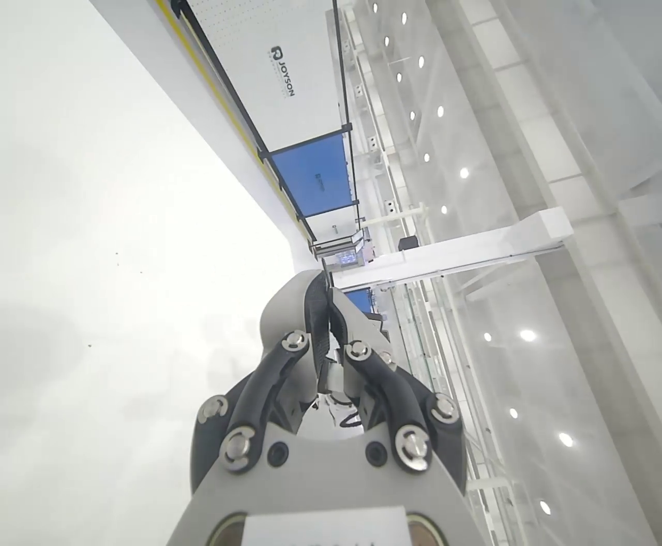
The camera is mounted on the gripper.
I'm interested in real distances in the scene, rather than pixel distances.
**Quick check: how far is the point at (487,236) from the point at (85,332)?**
14.0 feet

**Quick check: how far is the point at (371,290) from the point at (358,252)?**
2.7 feet

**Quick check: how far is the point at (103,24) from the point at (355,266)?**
12.0 feet

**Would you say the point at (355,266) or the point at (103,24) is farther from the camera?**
the point at (355,266)

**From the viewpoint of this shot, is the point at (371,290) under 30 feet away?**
yes

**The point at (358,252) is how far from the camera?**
11.9 feet

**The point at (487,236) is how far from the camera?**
11.4 feet

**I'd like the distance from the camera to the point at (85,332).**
0.6 feet

